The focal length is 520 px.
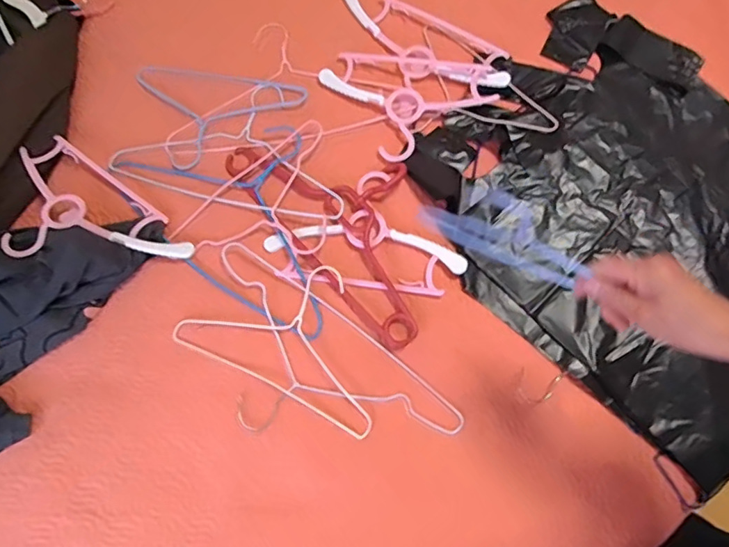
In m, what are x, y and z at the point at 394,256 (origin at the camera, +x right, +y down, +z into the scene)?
(0.043, -0.024, 0.729)

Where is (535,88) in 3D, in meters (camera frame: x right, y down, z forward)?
(0.271, -0.294, 0.821)

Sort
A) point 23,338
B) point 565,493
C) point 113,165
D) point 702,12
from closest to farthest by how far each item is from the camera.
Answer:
point 565,493
point 23,338
point 113,165
point 702,12

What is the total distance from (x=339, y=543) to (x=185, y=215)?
0.489 meters

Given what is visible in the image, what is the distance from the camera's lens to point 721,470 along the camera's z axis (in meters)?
0.660

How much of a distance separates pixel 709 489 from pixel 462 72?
67.7 cm

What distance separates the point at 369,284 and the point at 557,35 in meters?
0.529

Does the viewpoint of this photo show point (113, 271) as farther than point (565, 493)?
Yes

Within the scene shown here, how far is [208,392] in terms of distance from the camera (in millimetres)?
690

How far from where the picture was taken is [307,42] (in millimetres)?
908

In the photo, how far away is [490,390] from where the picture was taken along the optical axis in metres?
0.676

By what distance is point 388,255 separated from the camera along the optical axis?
73.1cm

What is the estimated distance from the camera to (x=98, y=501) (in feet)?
2.158

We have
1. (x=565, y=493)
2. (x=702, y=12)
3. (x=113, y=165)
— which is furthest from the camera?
(x=702, y=12)

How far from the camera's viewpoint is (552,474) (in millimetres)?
648

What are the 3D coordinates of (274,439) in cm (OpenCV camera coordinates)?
(-11.6, 21.4, 67.8)

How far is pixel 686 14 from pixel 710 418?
2.270 feet

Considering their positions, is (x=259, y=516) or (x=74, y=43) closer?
(x=259, y=516)

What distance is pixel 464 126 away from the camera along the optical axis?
2.626ft

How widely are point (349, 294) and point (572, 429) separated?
0.338 metres

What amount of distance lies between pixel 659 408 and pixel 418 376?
12.27 inches

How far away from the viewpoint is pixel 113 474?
66.7cm

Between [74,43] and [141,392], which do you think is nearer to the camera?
[141,392]
